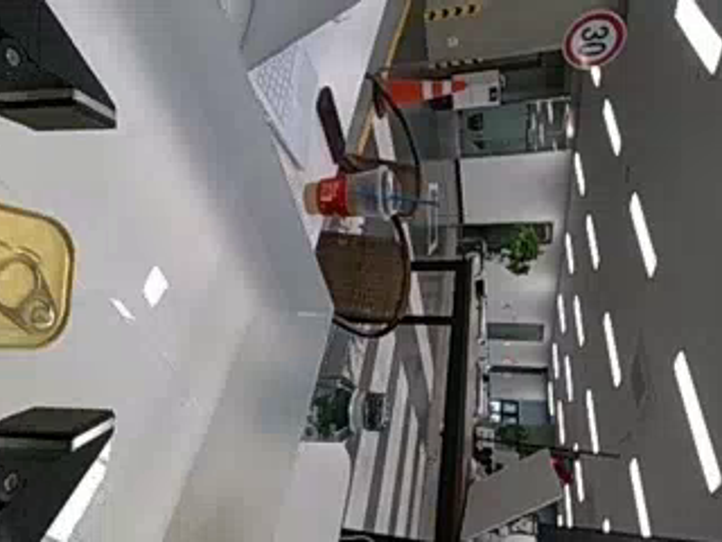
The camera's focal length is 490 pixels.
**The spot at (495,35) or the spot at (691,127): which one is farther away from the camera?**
the spot at (495,35)

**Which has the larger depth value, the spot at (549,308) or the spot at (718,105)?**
the spot at (549,308)

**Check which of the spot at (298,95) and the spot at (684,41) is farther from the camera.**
the spot at (684,41)

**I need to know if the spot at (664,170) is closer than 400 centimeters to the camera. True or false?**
false

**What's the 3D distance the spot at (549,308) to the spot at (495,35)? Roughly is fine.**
483 centimeters

